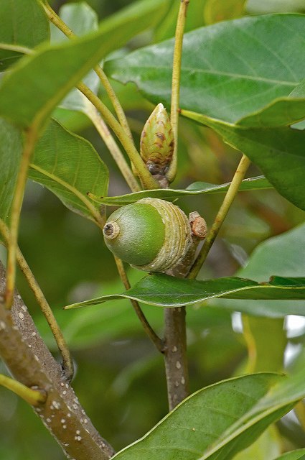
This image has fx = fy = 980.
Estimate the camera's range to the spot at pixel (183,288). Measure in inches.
8.4 in
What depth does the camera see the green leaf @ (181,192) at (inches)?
8.3 in
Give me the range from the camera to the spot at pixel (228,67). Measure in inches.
10.3 in
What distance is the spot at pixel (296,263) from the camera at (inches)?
11.9 in
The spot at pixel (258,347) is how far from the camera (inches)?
12.5 in
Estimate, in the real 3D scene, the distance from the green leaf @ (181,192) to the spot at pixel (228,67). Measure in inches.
2.5 in
